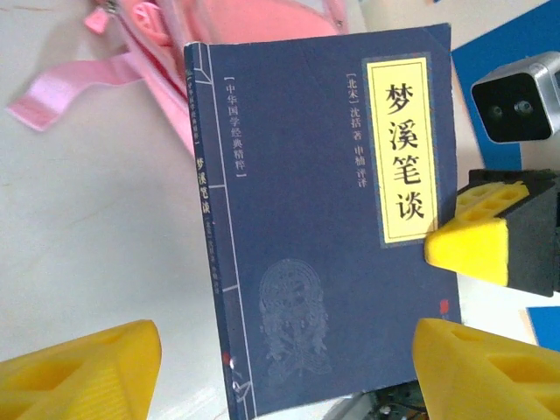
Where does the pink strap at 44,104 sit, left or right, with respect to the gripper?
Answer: Hmm, left.
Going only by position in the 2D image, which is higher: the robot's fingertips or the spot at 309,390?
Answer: The robot's fingertips are higher in the 2D image.
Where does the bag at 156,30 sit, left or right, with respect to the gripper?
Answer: Hmm, left.
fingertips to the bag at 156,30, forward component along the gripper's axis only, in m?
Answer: Around 0.252 m forward.
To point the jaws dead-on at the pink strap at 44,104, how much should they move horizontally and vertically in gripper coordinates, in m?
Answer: It's 0.172 m left and 0.034 m up.
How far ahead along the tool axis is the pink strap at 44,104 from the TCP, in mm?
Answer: 182 mm along the approach axis.
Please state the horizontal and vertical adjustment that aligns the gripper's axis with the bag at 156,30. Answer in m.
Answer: It's 0.107 m left and 0.084 m up.
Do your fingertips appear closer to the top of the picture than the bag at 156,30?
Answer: No.
